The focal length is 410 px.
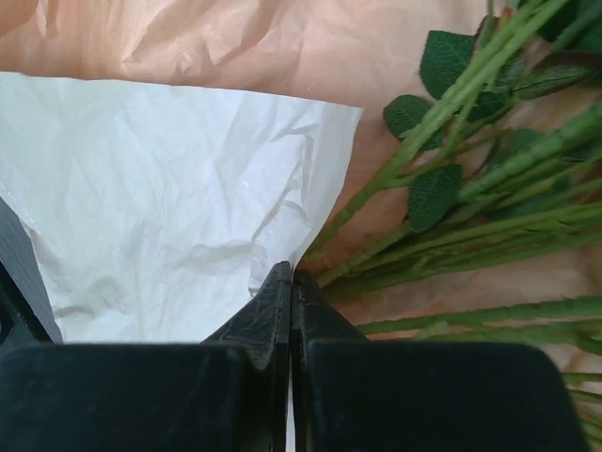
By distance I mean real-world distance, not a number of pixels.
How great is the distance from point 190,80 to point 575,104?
0.154 m

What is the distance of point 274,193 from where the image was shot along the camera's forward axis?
0.167 m

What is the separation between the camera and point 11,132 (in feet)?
0.770

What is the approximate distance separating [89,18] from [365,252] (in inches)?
7.38

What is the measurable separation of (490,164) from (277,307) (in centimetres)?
9.1

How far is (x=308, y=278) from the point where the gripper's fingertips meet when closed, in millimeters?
25

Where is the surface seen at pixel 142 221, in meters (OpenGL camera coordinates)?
(-0.081, 0.002, -0.208)

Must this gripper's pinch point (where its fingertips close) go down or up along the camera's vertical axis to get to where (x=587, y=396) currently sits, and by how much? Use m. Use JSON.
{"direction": "down", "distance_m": 0.039}

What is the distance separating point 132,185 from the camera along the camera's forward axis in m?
0.207

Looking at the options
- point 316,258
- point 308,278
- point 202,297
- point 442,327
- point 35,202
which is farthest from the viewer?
point 35,202

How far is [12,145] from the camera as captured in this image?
236mm

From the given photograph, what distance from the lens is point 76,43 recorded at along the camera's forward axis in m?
0.218

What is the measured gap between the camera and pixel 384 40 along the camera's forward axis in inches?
6.15

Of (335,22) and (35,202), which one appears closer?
(335,22)

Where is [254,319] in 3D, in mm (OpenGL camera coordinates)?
(-11, -21, -92)

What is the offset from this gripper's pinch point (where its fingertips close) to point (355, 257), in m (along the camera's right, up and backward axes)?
(0.025, 0.005, -0.013)

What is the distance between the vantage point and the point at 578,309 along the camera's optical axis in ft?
0.433

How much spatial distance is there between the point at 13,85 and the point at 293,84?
0.168m

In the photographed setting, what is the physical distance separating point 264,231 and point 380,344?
138 millimetres

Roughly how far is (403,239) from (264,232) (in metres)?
0.057

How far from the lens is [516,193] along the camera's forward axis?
0.134 meters

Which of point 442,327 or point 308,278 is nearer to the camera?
point 308,278

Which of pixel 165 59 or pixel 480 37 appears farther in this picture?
pixel 165 59

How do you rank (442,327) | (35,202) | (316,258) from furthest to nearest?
(35,202), (316,258), (442,327)

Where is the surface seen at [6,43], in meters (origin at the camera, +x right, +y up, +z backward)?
(-0.171, 0.106, -0.234)

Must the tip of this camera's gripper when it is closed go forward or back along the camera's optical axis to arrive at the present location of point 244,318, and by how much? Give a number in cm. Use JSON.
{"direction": "back", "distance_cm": 5.7}

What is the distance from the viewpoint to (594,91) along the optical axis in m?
0.123
